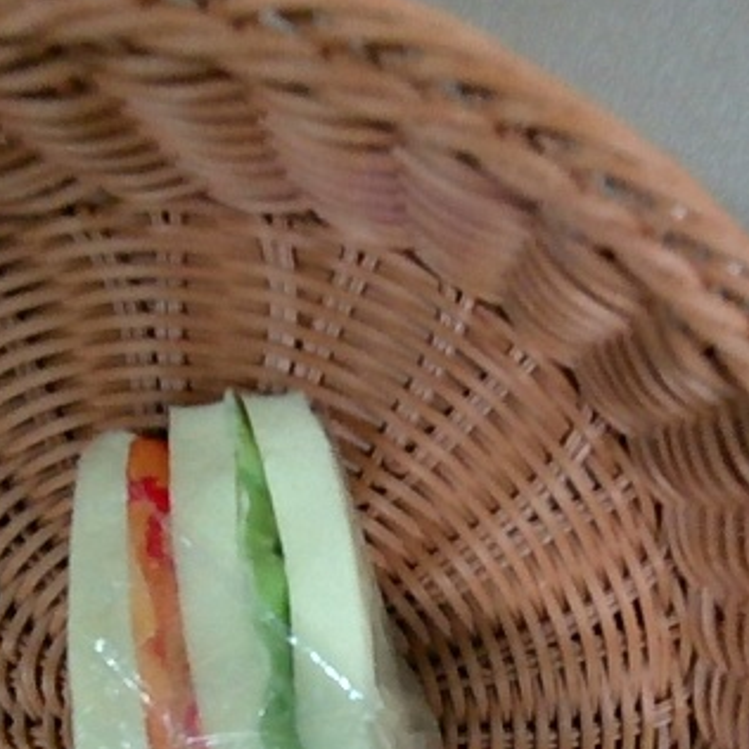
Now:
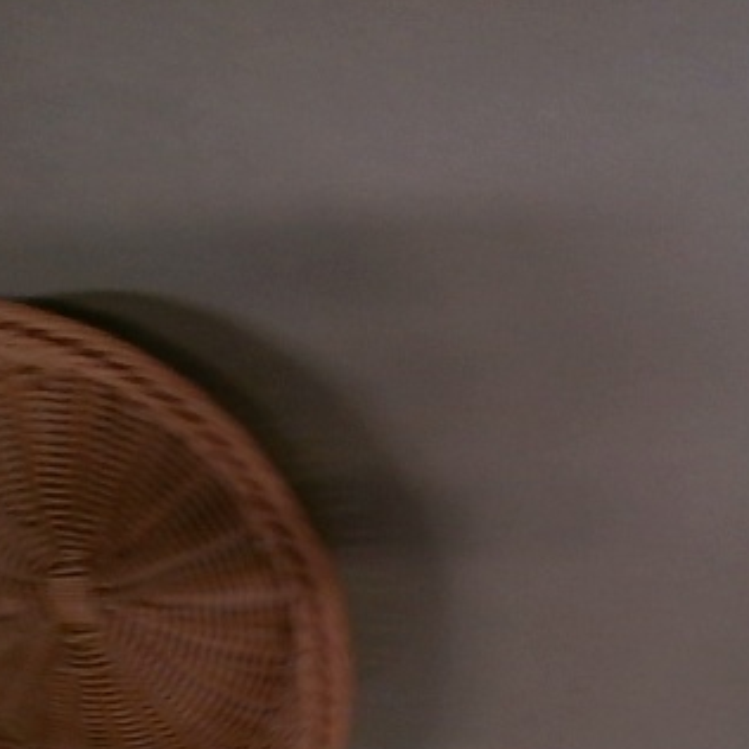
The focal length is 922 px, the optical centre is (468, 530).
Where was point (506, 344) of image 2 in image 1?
out of view
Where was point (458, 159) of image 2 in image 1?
out of view
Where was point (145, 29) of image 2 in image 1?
out of view
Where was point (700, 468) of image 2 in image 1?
out of view
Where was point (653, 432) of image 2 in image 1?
out of view
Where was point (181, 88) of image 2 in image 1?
out of view
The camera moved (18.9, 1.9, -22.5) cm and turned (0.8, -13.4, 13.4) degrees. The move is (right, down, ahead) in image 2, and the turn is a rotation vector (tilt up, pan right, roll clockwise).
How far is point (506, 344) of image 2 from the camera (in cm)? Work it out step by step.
In image 1: out of view, so can't triangulate
Depth ≈ 37.2 cm
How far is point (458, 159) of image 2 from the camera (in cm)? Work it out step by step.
In image 1: out of view, so can't triangulate
Depth ≈ 34.7 cm
